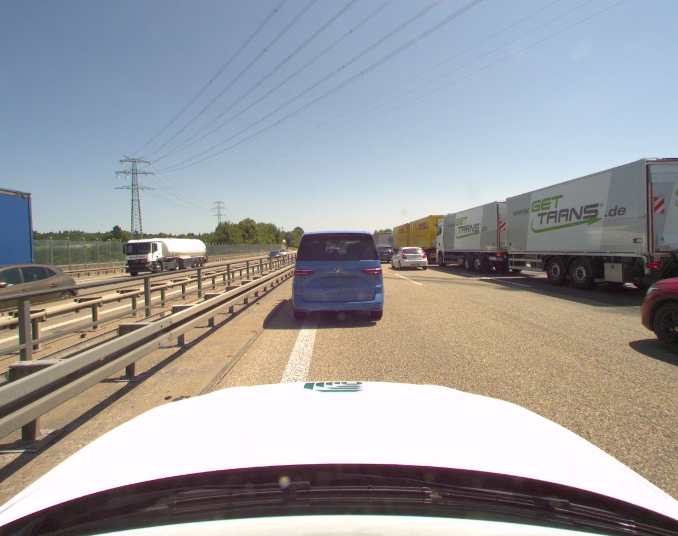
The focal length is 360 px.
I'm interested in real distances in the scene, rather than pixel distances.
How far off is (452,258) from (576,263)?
12575mm

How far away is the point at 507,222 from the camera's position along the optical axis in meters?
16.5

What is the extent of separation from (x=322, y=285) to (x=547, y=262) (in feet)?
35.3

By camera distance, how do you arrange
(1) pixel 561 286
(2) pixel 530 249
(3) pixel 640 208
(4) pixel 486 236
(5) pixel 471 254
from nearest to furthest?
(3) pixel 640 208
(1) pixel 561 286
(2) pixel 530 249
(4) pixel 486 236
(5) pixel 471 254

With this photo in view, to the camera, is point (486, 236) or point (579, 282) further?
point (486, 236)

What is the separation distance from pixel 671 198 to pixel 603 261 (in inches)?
112

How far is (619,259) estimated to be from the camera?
11278 mm

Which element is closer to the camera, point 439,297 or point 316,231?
point 316,231

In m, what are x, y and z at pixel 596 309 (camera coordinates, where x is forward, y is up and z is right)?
(8.46, -0.92, 5.85)

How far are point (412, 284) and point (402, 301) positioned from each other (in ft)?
15.7

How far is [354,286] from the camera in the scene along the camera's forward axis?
713 cm

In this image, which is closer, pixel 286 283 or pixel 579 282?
pixel 579 282

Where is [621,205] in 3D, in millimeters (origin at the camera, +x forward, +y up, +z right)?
(10170, 1735, 7833)

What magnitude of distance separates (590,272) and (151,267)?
102ft

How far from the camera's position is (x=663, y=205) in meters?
9.32

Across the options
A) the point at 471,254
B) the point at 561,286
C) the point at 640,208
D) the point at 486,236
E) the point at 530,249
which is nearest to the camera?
the point at 640,208

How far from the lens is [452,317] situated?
306 inches

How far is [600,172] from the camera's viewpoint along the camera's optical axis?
10.9 meters

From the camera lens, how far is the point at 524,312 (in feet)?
27.2

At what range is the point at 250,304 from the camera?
9.31 m

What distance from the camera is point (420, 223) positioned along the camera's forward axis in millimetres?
32906

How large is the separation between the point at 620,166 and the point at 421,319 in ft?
25.2

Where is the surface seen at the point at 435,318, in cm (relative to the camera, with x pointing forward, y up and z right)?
(770, -104, 201)
